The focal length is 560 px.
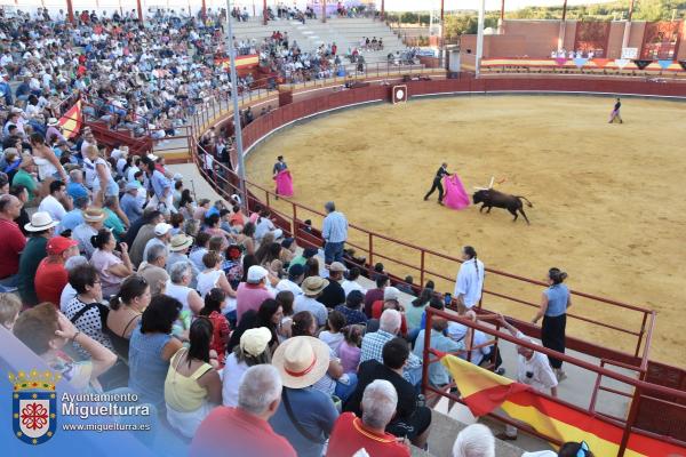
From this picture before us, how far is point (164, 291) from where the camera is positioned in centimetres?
484

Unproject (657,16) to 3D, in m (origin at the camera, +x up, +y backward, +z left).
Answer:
(28.80, -76.19, -42.77)

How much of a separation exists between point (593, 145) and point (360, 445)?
844 inches

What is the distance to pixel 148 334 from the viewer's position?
352cm

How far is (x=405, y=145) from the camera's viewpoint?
872 inches

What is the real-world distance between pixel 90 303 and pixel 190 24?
3660 centimetres

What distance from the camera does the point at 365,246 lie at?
12.6 meters

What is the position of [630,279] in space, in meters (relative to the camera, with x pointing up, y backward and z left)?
(-0.99, -10.94, -5.60)

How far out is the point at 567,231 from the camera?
1325cm

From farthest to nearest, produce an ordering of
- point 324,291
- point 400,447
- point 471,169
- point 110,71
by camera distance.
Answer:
point 110,71 > point 471,169 > point 324,291 > point 400,447

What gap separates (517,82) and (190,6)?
26226mm

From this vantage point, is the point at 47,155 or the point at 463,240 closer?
the point at 47,155

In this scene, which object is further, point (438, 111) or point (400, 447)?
point (438, 111)

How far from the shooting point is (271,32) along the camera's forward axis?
41.9 meters

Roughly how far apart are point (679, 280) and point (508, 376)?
6.34 m

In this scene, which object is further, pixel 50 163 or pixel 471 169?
pixel 471 169

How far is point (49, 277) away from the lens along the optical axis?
4629 mm

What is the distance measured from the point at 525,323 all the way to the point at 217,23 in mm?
35777

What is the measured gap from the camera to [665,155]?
65.3ft

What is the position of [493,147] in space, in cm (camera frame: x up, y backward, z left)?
(306, -2131, -571)

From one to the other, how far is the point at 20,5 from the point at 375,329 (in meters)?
40.5

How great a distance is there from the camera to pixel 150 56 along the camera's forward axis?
1045 inches

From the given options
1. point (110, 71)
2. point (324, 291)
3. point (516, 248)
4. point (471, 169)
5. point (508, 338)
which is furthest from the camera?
point (110, 71)
